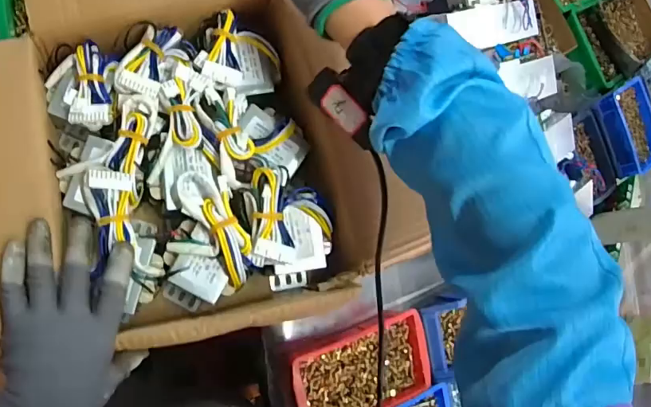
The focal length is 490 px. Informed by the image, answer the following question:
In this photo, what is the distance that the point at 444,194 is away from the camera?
318 mm

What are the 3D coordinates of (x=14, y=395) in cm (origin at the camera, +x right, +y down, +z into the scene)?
(-20.5, 15.2, 28.3)

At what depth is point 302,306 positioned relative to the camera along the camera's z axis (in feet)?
1.303

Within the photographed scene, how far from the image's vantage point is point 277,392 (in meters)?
0.671

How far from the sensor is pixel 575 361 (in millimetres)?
236

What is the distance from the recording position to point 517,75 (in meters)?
0.691

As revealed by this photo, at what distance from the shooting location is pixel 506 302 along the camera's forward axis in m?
0.268

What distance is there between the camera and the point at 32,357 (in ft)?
0.955

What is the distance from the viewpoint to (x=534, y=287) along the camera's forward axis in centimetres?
26.2

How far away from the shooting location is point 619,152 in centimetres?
75.3
